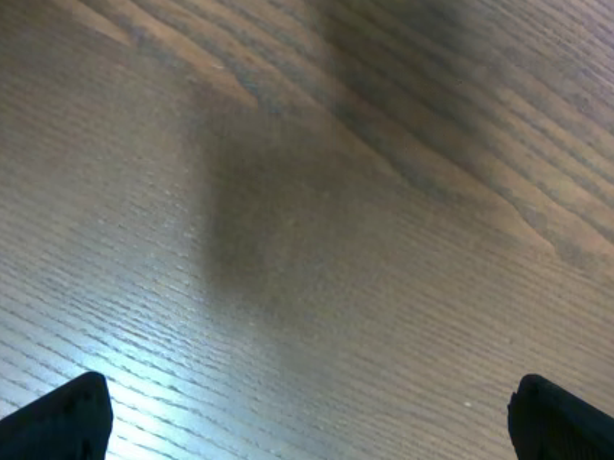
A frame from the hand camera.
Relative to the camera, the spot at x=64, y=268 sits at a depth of 0.197 m.
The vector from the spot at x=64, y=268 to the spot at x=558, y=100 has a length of 0.246 m.
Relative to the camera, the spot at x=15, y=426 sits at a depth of 0.070 m.
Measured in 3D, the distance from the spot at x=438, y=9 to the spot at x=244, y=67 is 0.099 m.
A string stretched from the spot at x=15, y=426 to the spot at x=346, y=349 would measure 0.158 m.
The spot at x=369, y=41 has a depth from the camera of 0.222 m.
